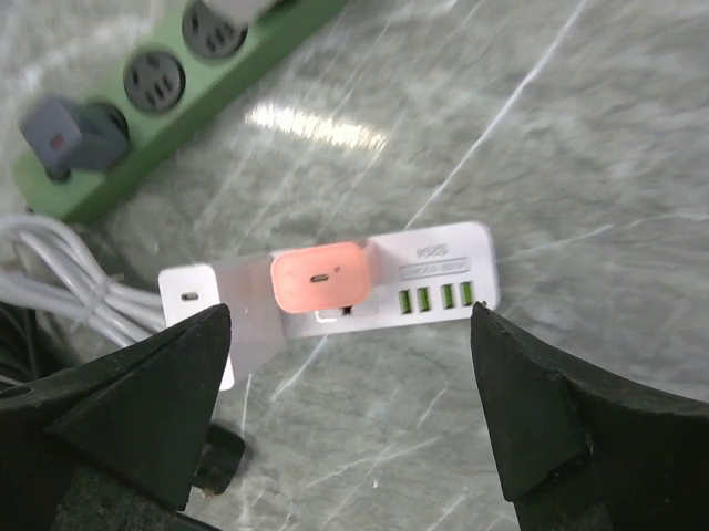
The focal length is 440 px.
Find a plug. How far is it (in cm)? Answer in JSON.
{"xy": [72, 135], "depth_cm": 20.7}
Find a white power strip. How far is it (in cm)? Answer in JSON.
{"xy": [437, 270], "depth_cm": 22.3}
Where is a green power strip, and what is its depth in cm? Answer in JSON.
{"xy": [80, 199], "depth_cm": 25.3}
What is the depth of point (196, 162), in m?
0.269
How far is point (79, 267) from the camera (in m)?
0.259
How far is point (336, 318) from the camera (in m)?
0.232
